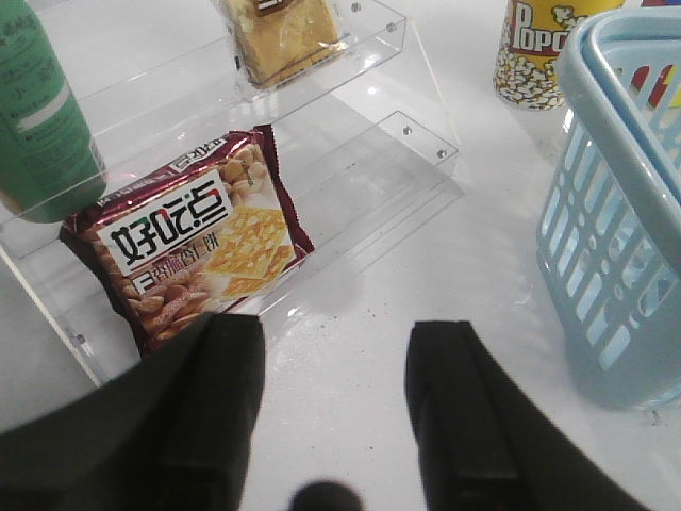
Input: Confirm or deny: the maroon snack packet is wider than 7.3 centimeters.
(a) Yes
(b) No
Output: (a)
Input: How far into the scene is the popcorn cup, counting from the camera?
(a) 102.9 centimeters
(b) 49.1 centimeters
Output: (b)
Input: How far back from the lens is the maroon snack packet?
(a) 18.1 centimeters
(b) 33.8 centimeters
Output: (b)
